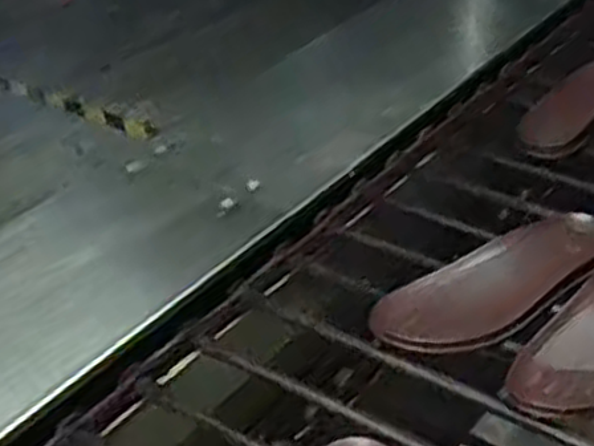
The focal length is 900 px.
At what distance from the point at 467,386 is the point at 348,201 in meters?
0.288

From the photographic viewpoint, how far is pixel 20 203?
9.175 feet

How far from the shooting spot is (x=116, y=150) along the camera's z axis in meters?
2.844

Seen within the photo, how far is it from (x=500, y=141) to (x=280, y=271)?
327 millimetres

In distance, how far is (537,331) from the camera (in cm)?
80.1

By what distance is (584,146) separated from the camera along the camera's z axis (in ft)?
3.286

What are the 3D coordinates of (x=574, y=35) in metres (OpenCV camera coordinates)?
(0.415, -0.283, 1.314)

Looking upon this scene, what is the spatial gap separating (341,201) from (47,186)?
2.045 m

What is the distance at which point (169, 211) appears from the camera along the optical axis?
1016mm

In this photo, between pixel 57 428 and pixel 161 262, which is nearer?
pixel 57 428

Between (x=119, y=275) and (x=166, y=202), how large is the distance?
9.2cm

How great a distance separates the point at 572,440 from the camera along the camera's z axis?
0.682 meters

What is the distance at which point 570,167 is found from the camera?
1002 millimetres

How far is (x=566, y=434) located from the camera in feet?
2.256

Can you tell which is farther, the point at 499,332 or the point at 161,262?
the point at 161,262

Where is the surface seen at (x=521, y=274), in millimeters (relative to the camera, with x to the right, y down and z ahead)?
(214, 49, 844)

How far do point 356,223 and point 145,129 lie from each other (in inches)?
68.98

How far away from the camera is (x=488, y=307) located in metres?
0.837

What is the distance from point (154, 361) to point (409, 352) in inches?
8.76

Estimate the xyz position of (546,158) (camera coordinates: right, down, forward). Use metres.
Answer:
(0.289, -0.075, 1.021)
